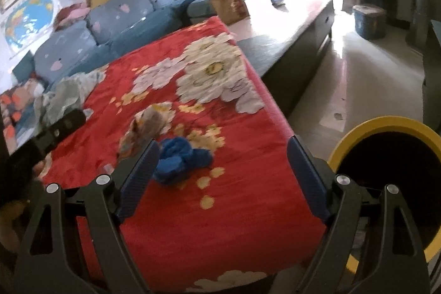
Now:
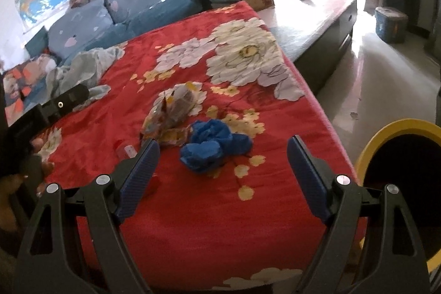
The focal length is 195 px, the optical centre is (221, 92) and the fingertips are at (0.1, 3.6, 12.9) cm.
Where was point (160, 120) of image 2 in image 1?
[133, 140]
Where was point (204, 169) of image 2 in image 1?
[170, 182]
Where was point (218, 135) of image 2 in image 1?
[181, 151]
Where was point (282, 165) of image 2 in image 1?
[240, 176]
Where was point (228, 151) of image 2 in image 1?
[190, 164]
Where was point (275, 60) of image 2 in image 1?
[237, 75]
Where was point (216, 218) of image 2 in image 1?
[183, 226]
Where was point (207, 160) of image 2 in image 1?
[170, 174]
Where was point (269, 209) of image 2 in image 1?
[228, 216]
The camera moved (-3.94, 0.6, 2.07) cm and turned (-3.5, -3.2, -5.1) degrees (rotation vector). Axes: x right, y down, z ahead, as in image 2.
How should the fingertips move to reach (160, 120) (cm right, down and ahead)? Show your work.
In image 1: (133, 140)
Lens distortion: too large to triangulate
Depth ≈ 25.5 cm
Right of the camera ≈ -8.2 cm
Down from the camera ≈ 3.9 cm
Offset = (right, down, depth) − fingertips = (-8.2, 3.9, 25.5) − (0.1, 3.6, 12.9) = (-8.3, 0.3, 12.6) cm
Is that point where the fingertips would close? no
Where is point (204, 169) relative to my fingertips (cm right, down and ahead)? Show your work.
In image 1: (170, 182)
Lens distortion: too large to triangulate
Depth ≈ 19.3 cm
Right of the camera ≈ -1.7 cm
Down from the camera ≈ 8.1 cm
Offset = (right, down, depth) − fingertips = (-1.7, 8.1, 19.3) − (0.1, 3.6, 12.9) = (-1.8, 4.5, 6.4) cm
Is that point where the fingertips would close? no
